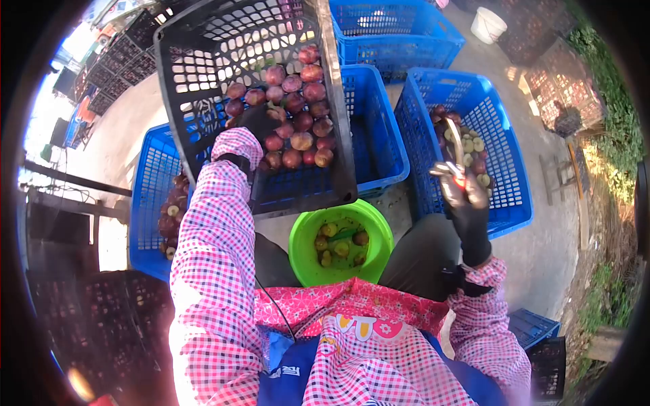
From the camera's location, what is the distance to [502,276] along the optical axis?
23.1cm

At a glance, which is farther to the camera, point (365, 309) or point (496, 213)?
point (496, 213)

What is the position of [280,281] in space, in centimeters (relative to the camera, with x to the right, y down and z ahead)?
(-12.9, 17.5, 46.3)

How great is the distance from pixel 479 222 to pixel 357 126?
0.630 m

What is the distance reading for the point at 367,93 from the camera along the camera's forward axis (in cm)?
60.8

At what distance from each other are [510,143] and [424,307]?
1.992 ft

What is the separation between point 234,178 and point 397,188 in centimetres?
60.9

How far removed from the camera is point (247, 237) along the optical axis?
287mm

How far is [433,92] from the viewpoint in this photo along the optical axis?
0.607 m

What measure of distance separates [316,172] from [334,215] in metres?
0.220

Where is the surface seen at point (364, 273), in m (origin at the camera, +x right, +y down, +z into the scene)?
(0.105, 0.230, 0.702)

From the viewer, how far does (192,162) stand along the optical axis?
1.240ft

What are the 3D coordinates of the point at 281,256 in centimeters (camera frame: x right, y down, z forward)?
(-13.8, 12.6, 52.4)

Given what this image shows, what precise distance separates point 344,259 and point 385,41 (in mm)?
820

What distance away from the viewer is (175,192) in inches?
28.57

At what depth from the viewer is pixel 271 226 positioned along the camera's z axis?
786mm

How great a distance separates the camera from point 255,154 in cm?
38.2

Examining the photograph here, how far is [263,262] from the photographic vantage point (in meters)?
0.480

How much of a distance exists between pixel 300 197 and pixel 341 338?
1.032 feet
